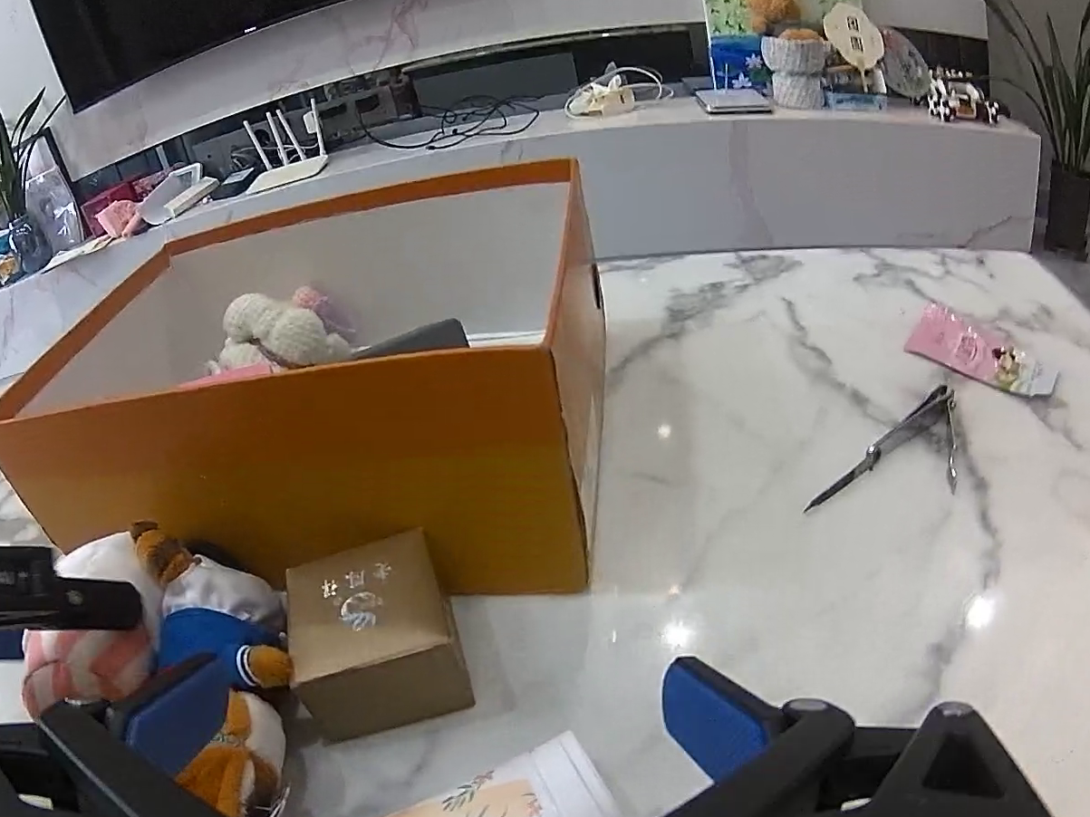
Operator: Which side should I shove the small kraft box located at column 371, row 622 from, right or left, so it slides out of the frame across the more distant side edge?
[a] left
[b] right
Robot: a
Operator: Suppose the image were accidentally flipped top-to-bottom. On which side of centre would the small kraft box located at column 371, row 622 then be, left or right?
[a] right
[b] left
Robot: b
